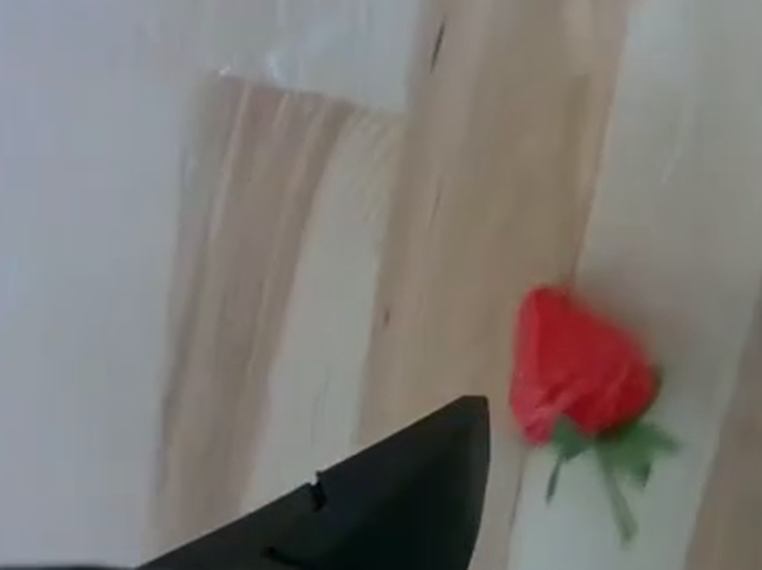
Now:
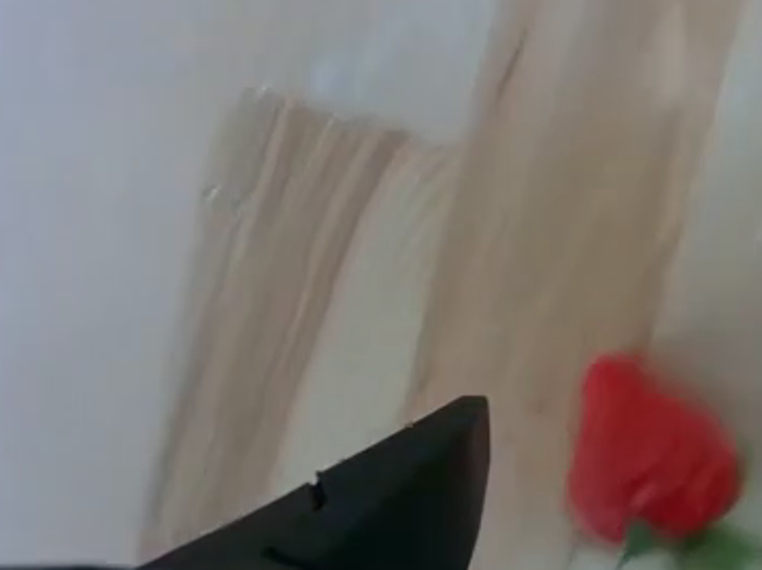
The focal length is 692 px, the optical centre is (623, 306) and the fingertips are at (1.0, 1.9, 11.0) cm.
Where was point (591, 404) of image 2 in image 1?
[526, 327]
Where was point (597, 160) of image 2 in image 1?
[519, 121]
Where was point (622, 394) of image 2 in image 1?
[552, 318]
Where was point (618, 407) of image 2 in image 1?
[549, 328]
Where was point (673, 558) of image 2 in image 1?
[602, 452]
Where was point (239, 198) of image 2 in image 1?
[213, 168]
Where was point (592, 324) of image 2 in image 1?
[524, 261]
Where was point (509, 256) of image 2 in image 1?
[450, 207]
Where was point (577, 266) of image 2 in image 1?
[509, 213]
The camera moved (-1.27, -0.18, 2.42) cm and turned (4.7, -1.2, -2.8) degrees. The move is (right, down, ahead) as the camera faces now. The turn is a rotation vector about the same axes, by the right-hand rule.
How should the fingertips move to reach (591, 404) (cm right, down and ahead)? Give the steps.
Match in image 1: (526, 327)
Lens distortion: small
Corrected for the turn = (526, 327) rotated by (-4.7, 1.2, 2.8) degrees = (538, 379)
Shift in x = 538 − 591 = -53 px
Pixels from centre = 538 − 623 = -85 px
Depth = (focal length × move right − pixels from centre × move ahead) ÷ shift = (692 × (-1.27) − (-85) × 2.42) ÷ (-53) = (-878.84 − (-205.7)) ÷ (-53) = -673.14 ÷ (-53) = 12.7 cm
Right of the camera = (x − centre x) × depth ÷ focal length = (591 − 623) × 12.7 ÷ 692 = -0.6 cm
Down from the camera = (y − centre y) × depth ÷ focal length = (404 − 306) × 12.7 ÷ 692 = 1.8 cm
Offset = (right, down, depth) − fingertips = (-0.6, 1.8, 12.7) − (1.0, 1.9, 11.0) = (-1.6, -0.1, 1.7) cm
Between the fingers? no
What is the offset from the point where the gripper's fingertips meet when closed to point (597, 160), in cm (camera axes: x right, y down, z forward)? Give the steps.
Match in image 1: (519, 121)
Lens distortion: small
Corrected for the turn = (519, 121) rotated by (-4.7, 1.2, 2.8) degrees = (543, 177)
Shift in x = 543 − 597 = -54 px
Pixels from centre = 543 − 623 = -80 px
Depth = (focal length × move right − pixels from centre × move ahead) ÷ shift = (692 × (-1.27) − (-80) × 2.42) ÷ (-54) = (-878.84 − (-193.6)) ÷ (-54) = -685.24 ÷ (-54) = 12.7 cm
Right of the camera = (x − centre x) × depth ÷ focal length = (597 − 623) × 12.7 ÷ 692 = -0.5 cm
Down from the camera = (y − centre y) × depth ÷ focal length = (160 − 306) × 12.7 ÷ 692 = -2.7 cm
Offset = (right, down, depth) − fingertips = (-0.5, -2.7, 12.7) − (1.0, 1.9, 11.0) = (-1.5, -4.6, 1.7) cm
Between the fingers? no
